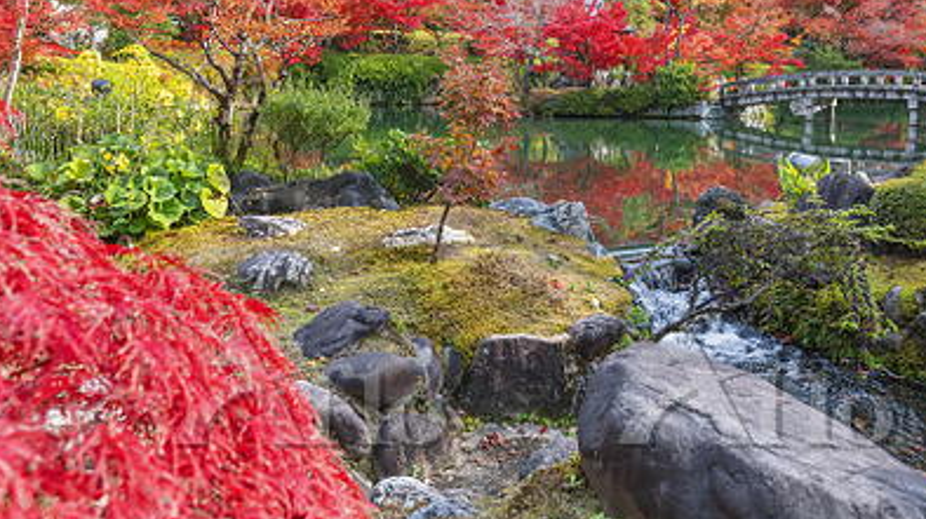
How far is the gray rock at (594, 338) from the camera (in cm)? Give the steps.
Edge pixels: (567, 332), (627, 332)
True size: about 34.4 cm
Apparent size = 627 - 567 = 60 px
Focal length: about 670 px
Distance from the camera = focal length * true size / apparent size = 670 * 34.4 / 60 = 384.1 cm
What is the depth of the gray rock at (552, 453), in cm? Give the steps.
Edge pixels: (520, 477), (575, 438)
True size: about 29.9 cm
Apparent size = sqrt((575 - 520)^2 + (477 - 438)^2) = 67 px
Distance from the camera = focal length * true size / apparent size = 670 * 29.9 / 67 = 299.0 cm
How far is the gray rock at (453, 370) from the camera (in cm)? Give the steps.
Edge pixels: (451, 346), (453, 394)
True size: about 26.5 cm
Apparent size = sqrt((453 - 451)^2 + (394 - 346)^2) = 48 px
Distance from the camera = focal length * true size / apparent size = 670 * 26.5 / 48 = 369.9 cm
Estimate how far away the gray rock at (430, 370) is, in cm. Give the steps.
Edge pixels: (422, 336), (434, 397)
True size: about 32.6 cm
Apparent size = sqrt((434 - 422)^2 + (397 - 336)^2) = 62 px
Distance from the camera = focal length * true size / apparent size = 670 * 32.6 / 62 = 352.3 cm
